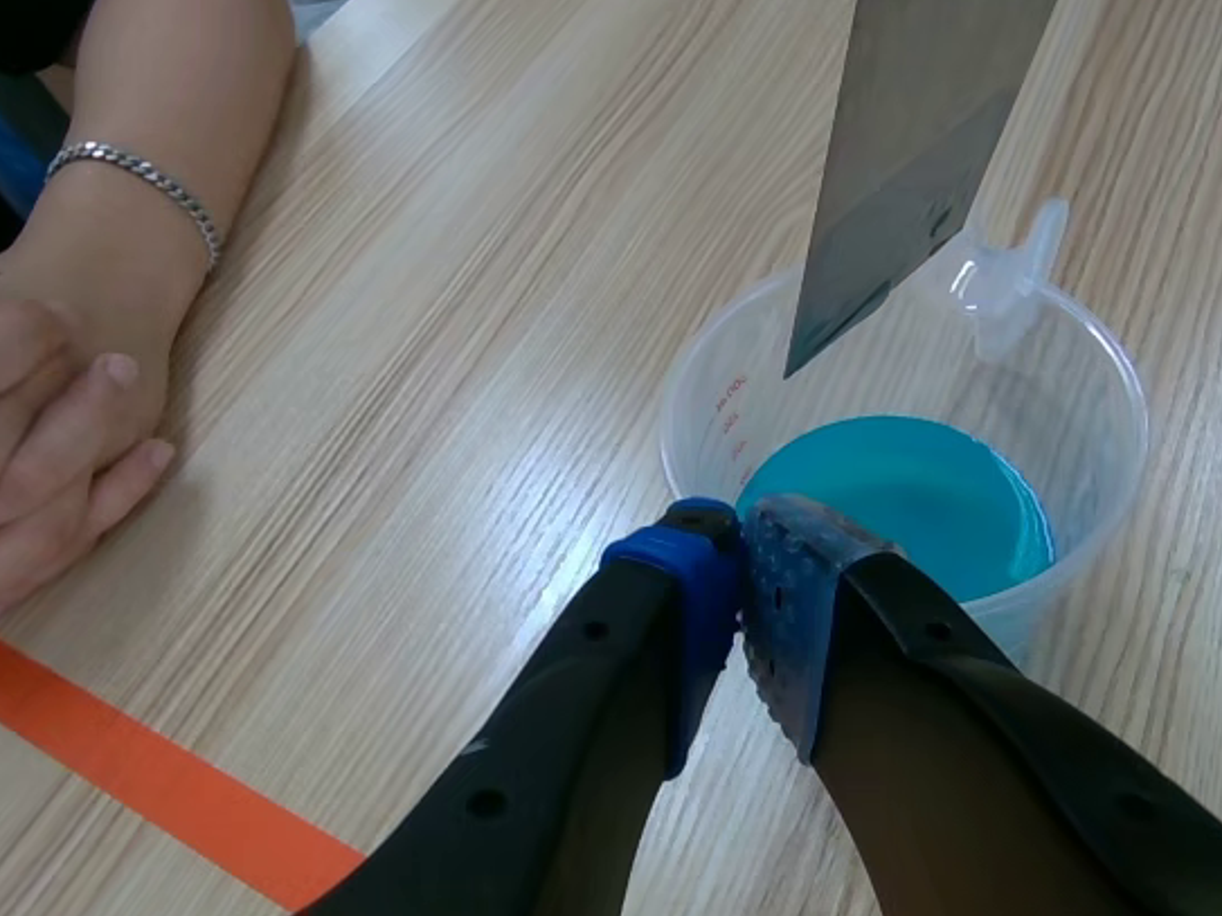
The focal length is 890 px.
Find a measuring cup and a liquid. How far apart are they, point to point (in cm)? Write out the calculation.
Measuring cup: pixel (975, 345), depth ≈ 20.8 cm
Liquid: pixel (917, 480), depth ≈ 24.0 cm
Difference across the image ≈ 3.2 cm
Depth difference = 24.0 − 20.8 = 3.2 cm
Total distance = √(difference across the image² + depth difference²) = √(3.2² + 3.2²) = 4.5 cm
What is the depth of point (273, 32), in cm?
44.4
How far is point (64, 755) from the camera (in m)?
0.263
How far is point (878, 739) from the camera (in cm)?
9.2
